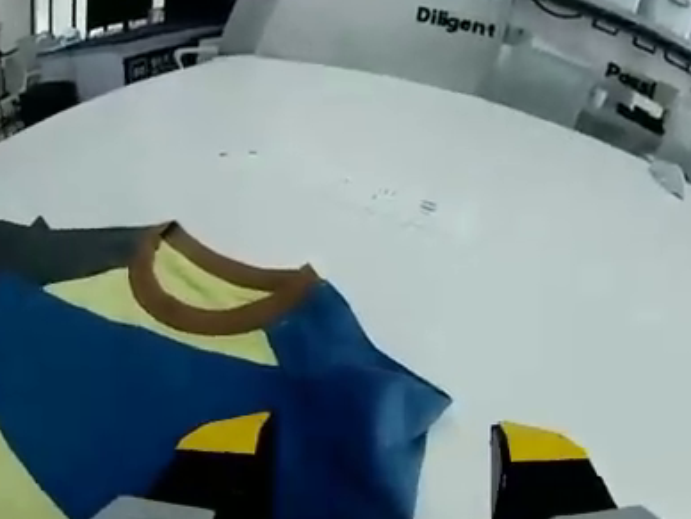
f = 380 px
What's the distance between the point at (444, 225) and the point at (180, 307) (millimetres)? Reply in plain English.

approx 223 millimetres

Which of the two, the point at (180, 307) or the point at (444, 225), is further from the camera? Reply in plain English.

The point at (444, 225) is deeper.

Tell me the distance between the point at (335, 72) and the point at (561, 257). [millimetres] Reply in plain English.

About 719 millimetres, straight-line.

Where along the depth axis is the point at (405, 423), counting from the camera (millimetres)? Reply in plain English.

It's 152 millimetres away.

